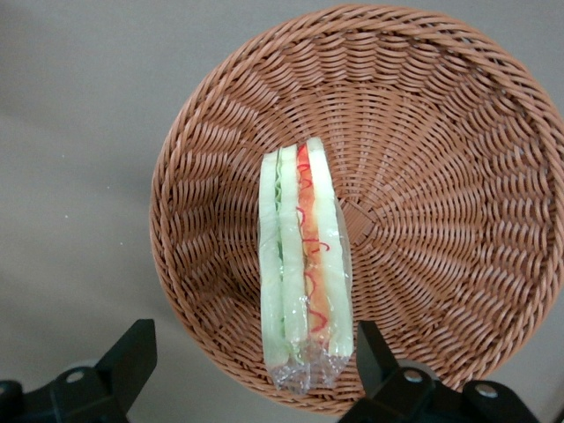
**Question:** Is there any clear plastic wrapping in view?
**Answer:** Yes, there is.

**Question:** Which is closer to the camera if you compare the basket at (440, 132) and point (295, 262)?
**Answer:** point (295, 262)

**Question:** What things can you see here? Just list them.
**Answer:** A wicker basket, a wrapped sandwich, black gripper fingers, a grey surface

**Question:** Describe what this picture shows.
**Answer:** A plastic-wrapped sandwich lies in a round brown wicker basket on a grey surface, with the black fingers of a gripper at the bottom edge.

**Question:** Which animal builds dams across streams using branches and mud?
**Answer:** The beaver

**Question:** In this picture, how far from the camera is point (19, 24)?
**Answer:** 27.2 centimeters

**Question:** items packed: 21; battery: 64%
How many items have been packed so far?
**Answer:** 21 items

